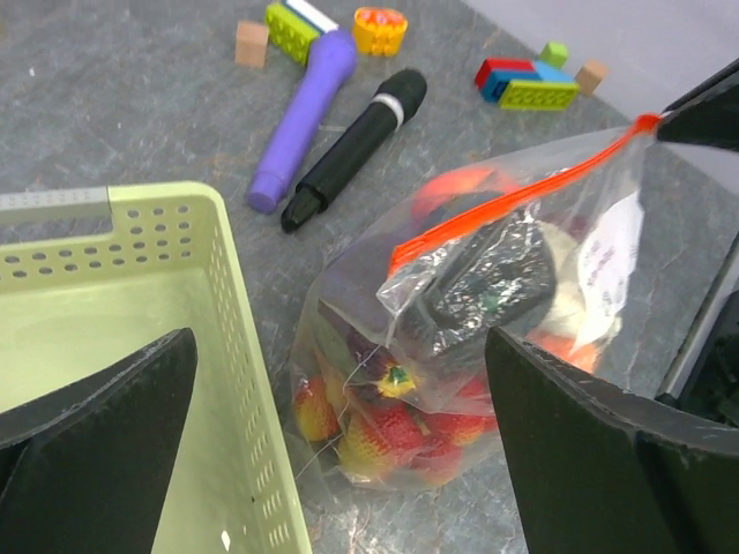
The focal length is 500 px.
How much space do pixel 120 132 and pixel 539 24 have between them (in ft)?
1.876

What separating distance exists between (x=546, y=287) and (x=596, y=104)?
21.69 inches

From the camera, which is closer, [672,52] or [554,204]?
[554,204]

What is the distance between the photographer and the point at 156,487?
11.4cm

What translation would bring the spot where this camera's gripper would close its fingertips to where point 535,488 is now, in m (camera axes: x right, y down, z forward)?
(0.046, 0.028, -0.036)

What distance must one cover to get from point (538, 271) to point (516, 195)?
3.1cm

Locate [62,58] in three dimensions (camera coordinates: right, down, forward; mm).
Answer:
(-283, -202, 445)

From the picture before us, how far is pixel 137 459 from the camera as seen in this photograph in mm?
104

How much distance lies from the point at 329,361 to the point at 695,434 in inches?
6.55

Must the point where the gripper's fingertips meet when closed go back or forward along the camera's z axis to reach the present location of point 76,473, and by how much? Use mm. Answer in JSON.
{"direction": "back", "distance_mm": 69}

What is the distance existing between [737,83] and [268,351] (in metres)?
0.311

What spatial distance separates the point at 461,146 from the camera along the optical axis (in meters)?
0.530

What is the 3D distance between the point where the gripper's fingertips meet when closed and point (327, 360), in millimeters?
83

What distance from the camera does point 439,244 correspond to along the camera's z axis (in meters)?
0.190

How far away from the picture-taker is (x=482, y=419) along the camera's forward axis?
0.695 feet

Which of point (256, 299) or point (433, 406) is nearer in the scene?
point (433, 406)

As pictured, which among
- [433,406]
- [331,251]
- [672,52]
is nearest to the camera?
[433,406]

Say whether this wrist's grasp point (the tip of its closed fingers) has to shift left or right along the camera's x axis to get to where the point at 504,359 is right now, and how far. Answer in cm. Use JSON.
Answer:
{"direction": "right", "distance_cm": 4.4}

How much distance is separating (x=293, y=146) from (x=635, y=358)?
13.65 inches

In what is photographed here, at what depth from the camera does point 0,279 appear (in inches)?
12.05

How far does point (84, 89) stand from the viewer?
1.417 feet

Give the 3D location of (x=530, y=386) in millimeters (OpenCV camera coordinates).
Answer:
(37, 25, 115)

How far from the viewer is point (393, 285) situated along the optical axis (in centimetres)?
18.8

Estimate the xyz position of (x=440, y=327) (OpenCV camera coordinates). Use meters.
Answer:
(0.026, 0.019, 0.186)

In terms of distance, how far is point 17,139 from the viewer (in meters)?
0.386

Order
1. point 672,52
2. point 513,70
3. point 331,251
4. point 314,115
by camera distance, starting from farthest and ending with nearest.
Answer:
1. point 672,52
2. point 513,70
3. point 314,115
4. point 331,251

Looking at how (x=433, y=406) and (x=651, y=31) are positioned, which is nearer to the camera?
(x=433, y=406)
